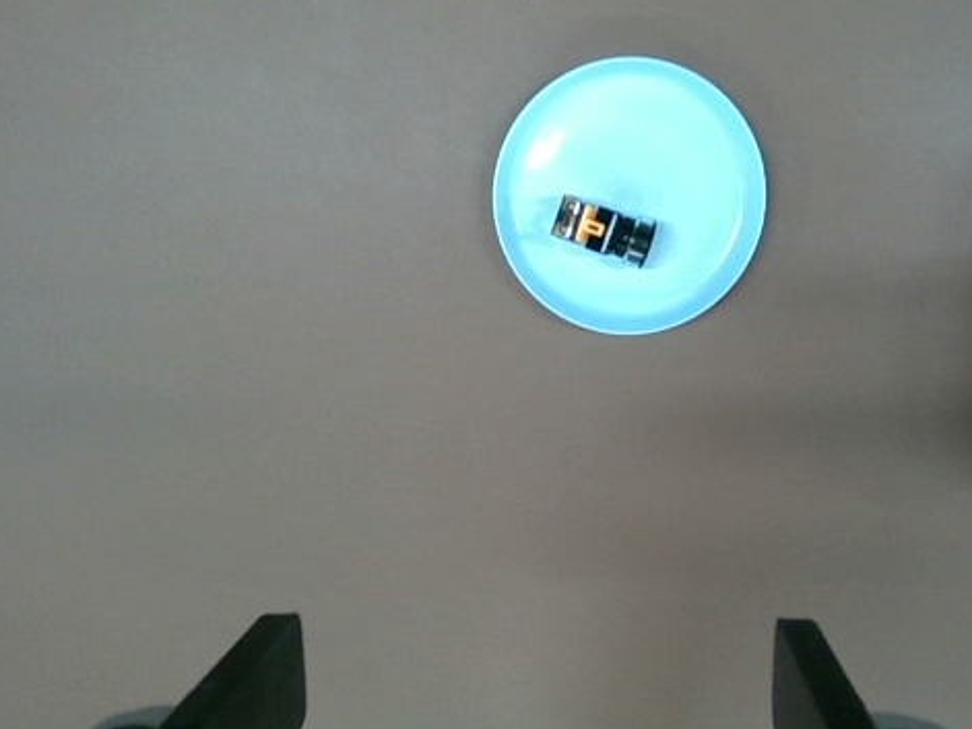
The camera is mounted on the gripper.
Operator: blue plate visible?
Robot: yep
